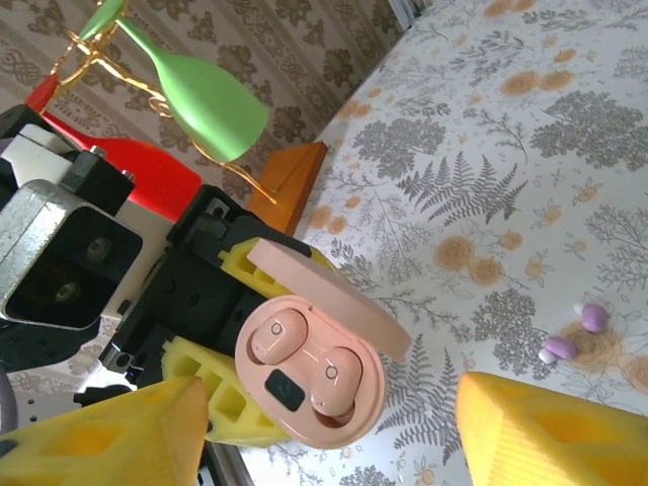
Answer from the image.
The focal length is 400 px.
1. Actual length of the earbud located at (279, 336), please. I need it in centimeters. Round it.
It's about 2 cm long.
2. Am I right that the earbud located at (279, 336) is wider than 3 cm?
nope
3. Please tell me whether the earbud located at (279, 336) or the lid located at (320, 286) is farther from the camera.
Farther: the earbud
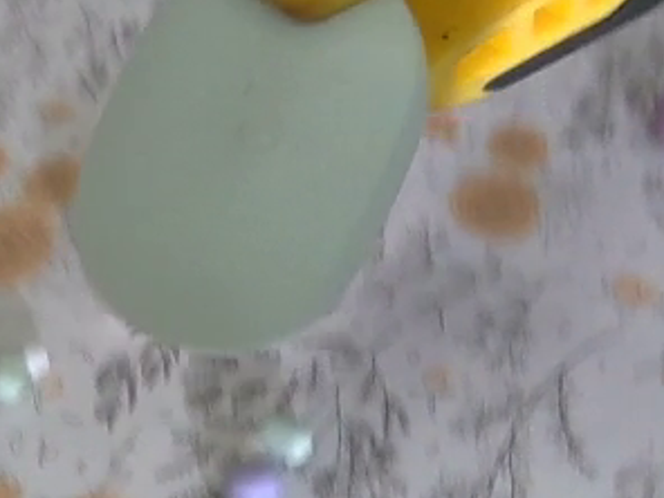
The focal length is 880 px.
4. Am I right that the pale green case located at (256, 137) is wider than 8 cm?
nope
